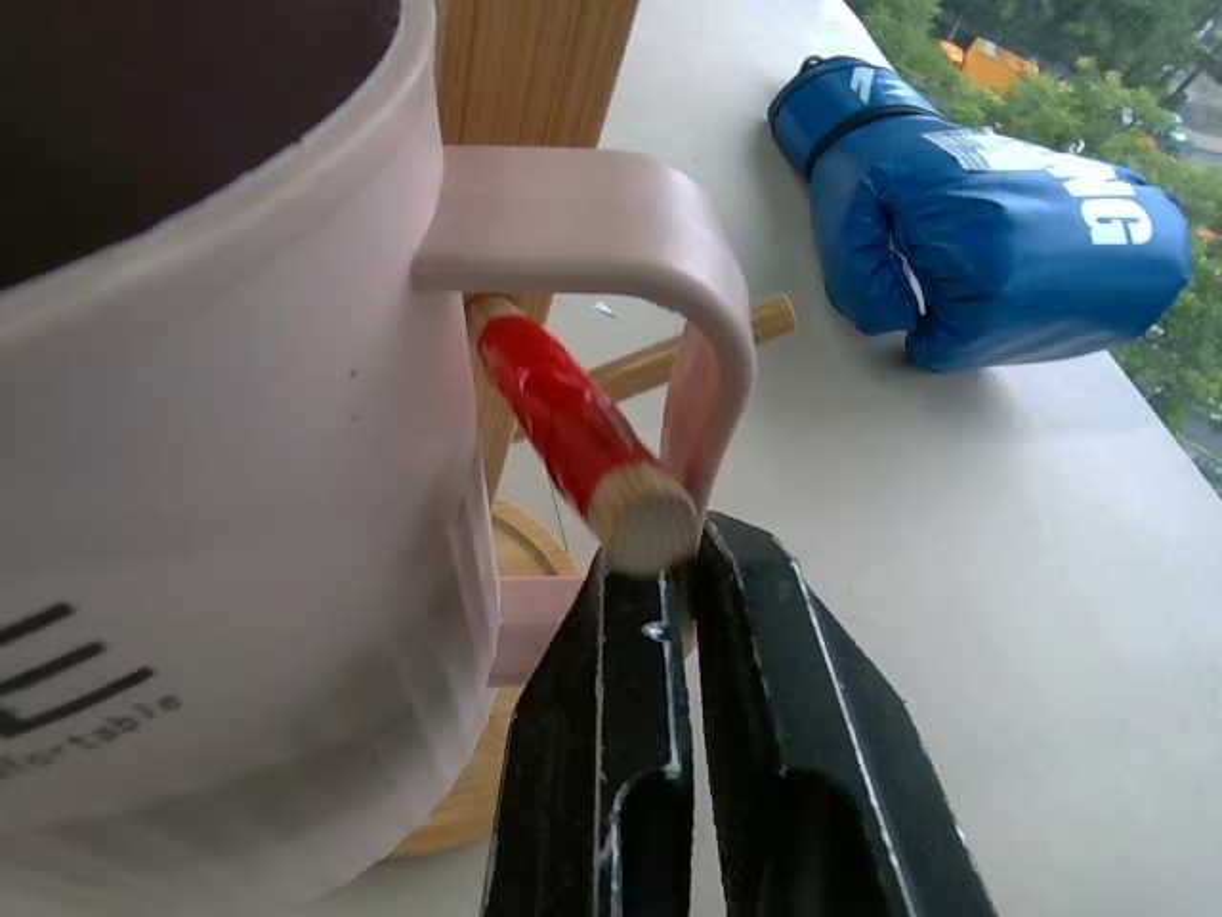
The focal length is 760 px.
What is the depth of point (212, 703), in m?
0.073
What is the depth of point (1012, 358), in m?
0.388
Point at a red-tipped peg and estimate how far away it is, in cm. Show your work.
Position in the image: (569, 423)
Endpoints: (494, 312), (673, 562)
Span in the image = √((673 - 494)² + (562 - 312)²) = 307 px
Real span ≈ 3.3 cm
Depth = focal length × real span / span in the image = 760 × 3.3 / 307 = 8.2 cm
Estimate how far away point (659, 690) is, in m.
0.064
